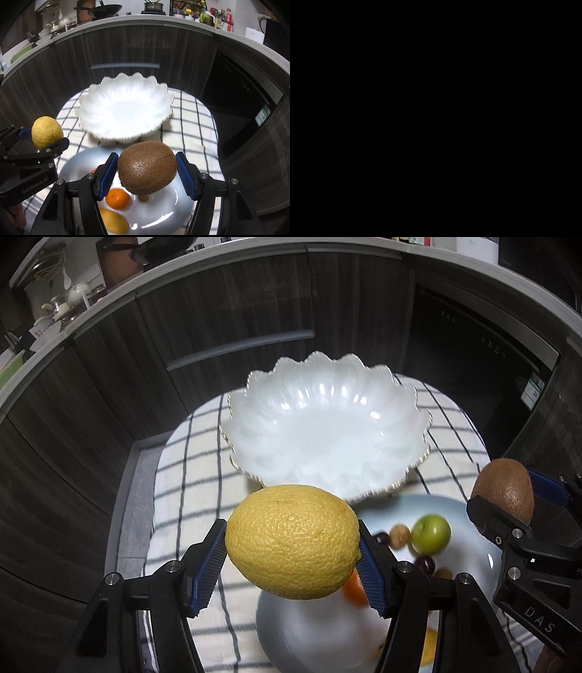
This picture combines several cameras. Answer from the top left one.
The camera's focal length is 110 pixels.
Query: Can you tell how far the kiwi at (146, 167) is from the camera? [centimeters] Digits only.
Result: 9.0
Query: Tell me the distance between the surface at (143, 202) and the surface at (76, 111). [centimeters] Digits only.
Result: 28.8
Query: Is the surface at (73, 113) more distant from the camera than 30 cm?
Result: Yes.
